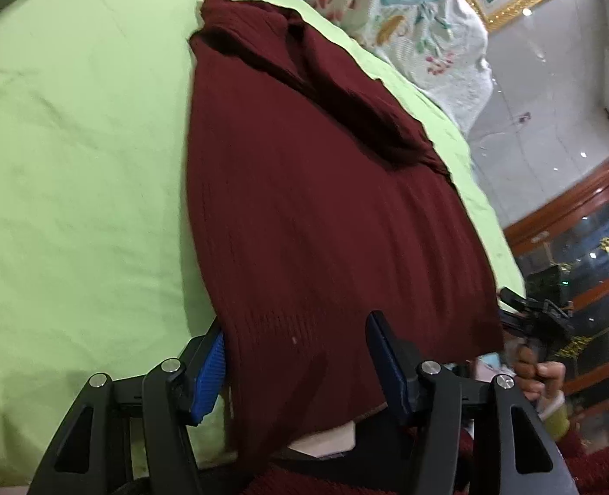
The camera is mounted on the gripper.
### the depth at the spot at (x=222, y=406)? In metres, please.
0.097 meters or so.

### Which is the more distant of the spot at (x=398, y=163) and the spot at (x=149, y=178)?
That's the spot at (x=398, y=163).

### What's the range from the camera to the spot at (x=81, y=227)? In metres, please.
Somewhere near 0.079 meters.

